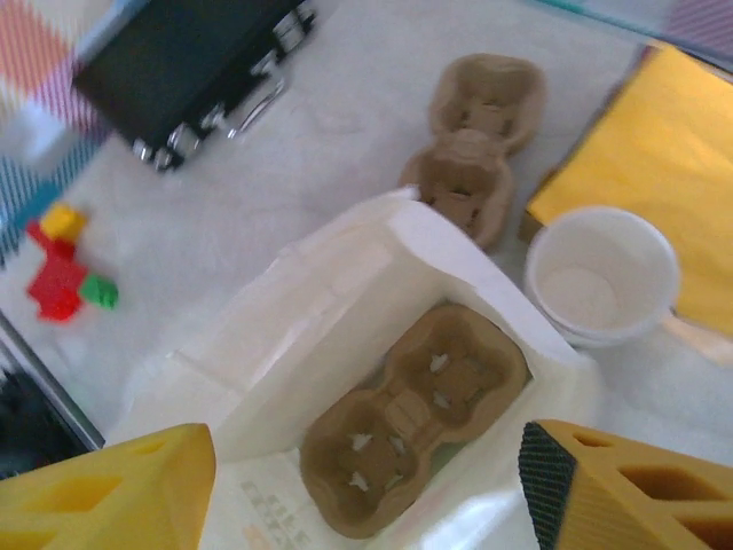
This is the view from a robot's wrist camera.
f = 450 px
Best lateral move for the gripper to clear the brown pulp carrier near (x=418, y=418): left.
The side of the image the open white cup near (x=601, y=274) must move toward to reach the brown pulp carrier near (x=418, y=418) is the left.
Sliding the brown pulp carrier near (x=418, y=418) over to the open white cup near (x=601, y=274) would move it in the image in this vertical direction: up.
